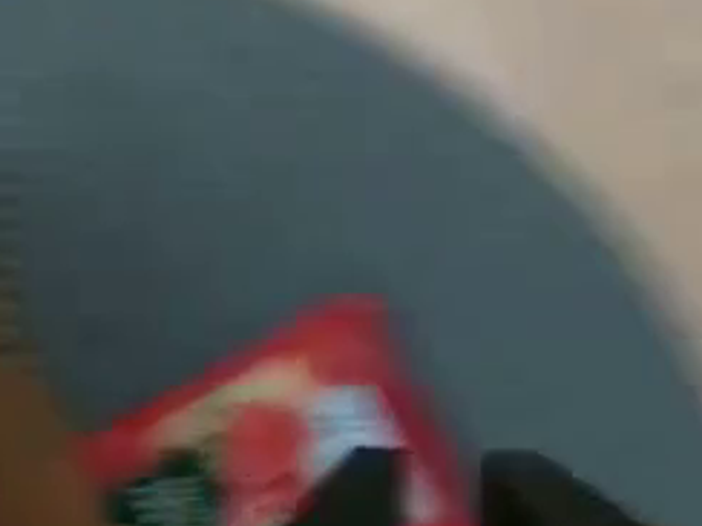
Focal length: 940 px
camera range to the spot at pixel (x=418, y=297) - 7.9 in
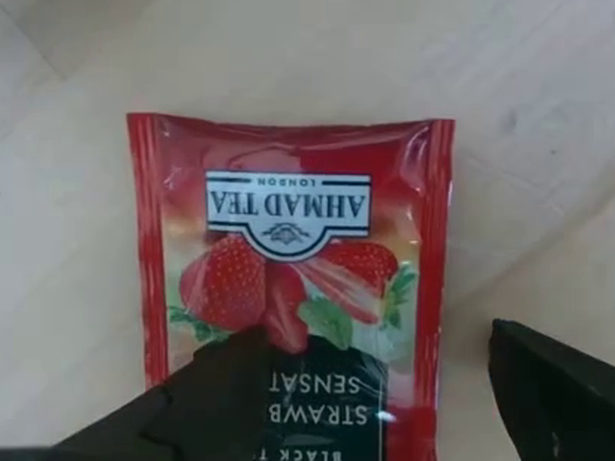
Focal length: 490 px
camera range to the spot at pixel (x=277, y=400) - 3.9 in
